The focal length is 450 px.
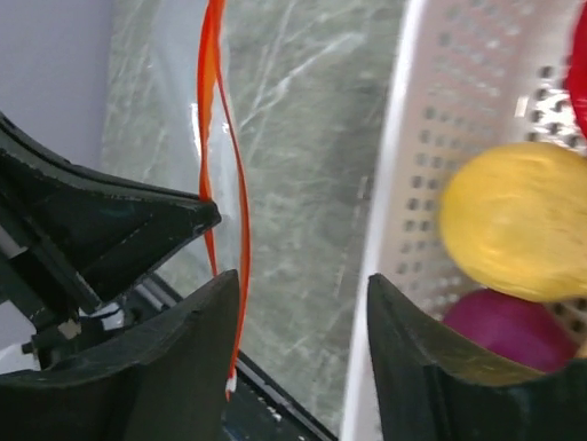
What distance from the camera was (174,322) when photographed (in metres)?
0.100

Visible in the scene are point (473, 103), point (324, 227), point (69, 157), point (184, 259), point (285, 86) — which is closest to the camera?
point (473, 103)

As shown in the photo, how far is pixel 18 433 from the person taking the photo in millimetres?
49

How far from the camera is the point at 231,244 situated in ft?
0.897

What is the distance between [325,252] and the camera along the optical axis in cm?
37.0

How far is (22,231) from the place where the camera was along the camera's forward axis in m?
0.200

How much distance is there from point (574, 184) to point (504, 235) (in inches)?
1.38

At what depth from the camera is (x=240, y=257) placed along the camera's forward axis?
0.903 feet

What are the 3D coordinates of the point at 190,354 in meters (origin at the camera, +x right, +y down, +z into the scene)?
(-0.022, 0.029, 0.097)

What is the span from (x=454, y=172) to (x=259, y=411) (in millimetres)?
317

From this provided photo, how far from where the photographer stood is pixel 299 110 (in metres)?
0.385

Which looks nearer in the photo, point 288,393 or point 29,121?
point 288,393

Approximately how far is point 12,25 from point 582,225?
70.3cm

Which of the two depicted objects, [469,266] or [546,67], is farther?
[546,67]

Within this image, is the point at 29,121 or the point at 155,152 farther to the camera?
the point at 29,121

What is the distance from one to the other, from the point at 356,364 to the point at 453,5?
0.604 feet

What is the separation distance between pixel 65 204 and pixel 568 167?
22.8 centimetres

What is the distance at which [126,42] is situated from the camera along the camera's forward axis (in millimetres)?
627

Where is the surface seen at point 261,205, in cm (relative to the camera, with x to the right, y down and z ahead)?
(-3.0, -1.4, 42.8)

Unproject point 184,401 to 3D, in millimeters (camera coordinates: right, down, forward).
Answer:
(-23, 38, 94)

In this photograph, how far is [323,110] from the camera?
36.6 cm

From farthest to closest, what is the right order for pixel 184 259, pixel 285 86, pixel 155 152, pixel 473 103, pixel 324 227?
pixel 155 152 > pixel 184 259 > pixel 285 86 > pixel 324 227 > pixel 473 103

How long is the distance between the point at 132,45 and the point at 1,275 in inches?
19.64
